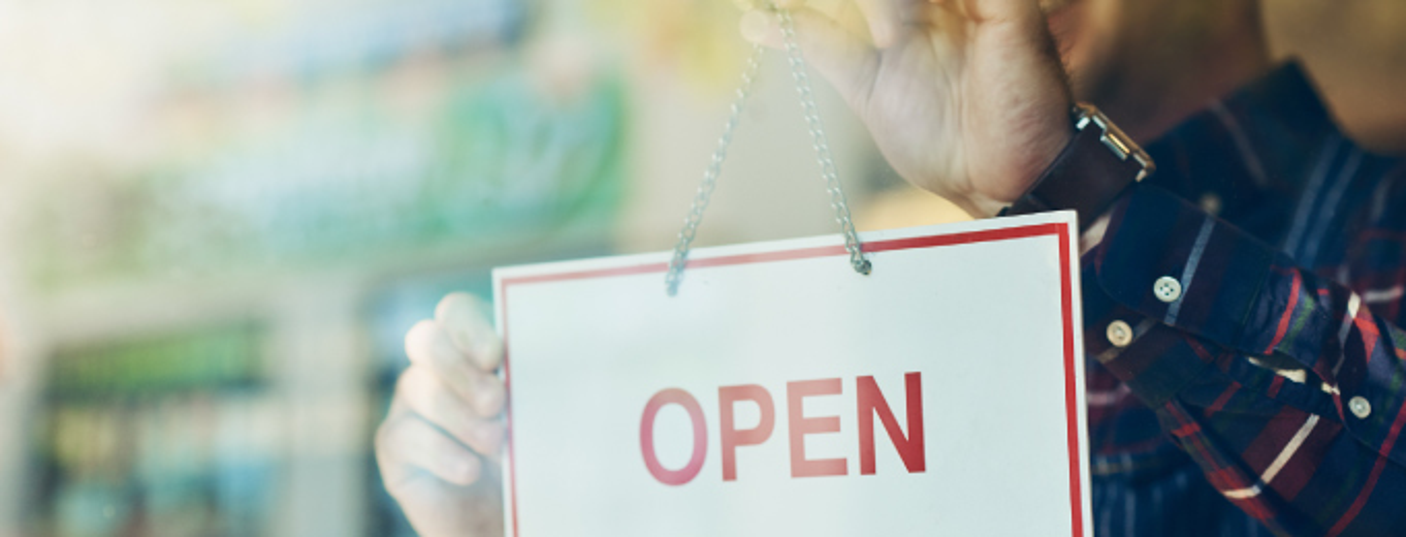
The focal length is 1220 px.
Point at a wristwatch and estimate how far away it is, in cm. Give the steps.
Location: (1087, 170)
Endpoints: (1002, 215), (1132, 139)
Size in the image = √((1132 − 1002)² + (215 − 139)²) = 151 px
True size ≈ 5.5 cm
Distance = focal length × true size / size in the image = 1220 × 5.5 / 151 = 44.4 cm
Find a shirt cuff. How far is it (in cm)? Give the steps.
Location: (1184, 267)
Endpoints: (1109, 226), (1262, 308)
Size in the image = √((1262 − 1109)² + (308 − 226)²) = 174 px
True size ≈ 6.3 cm
Distance = focal length × true size / size in the image = 1220 × 6.3 / 174 = 44.2 cm
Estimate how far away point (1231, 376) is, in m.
0.45
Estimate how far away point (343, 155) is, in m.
0.57
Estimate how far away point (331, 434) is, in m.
0.57
